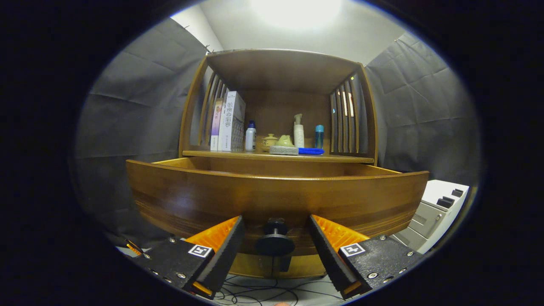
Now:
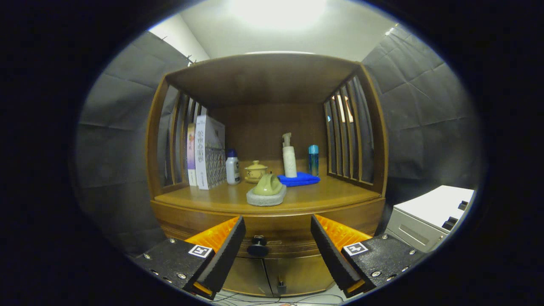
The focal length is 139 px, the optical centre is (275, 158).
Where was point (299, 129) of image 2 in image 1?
[308, 114]
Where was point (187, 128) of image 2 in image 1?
[215, 102]
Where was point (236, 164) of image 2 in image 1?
[255, 134]
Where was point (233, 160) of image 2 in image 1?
[253, 130]
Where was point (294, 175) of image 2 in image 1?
[302, 147]
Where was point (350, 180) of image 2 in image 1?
[348, 153]
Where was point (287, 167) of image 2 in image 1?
[297, 141]
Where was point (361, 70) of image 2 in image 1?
[360, 70]
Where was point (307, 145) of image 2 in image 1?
[315, 126]
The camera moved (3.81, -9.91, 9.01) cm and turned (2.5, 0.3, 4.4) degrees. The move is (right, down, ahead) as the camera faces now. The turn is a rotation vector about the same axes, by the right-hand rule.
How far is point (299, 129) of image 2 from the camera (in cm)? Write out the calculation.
In image 1: (308, 114)
Lens distortion: too large to triangulate
Depth by eye ≈ 57.1 cm
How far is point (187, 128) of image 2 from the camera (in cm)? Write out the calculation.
In image 1: (215, 102)
Lens distortion: too large to triangulate
Depth by eye ≈ 39.1 cm
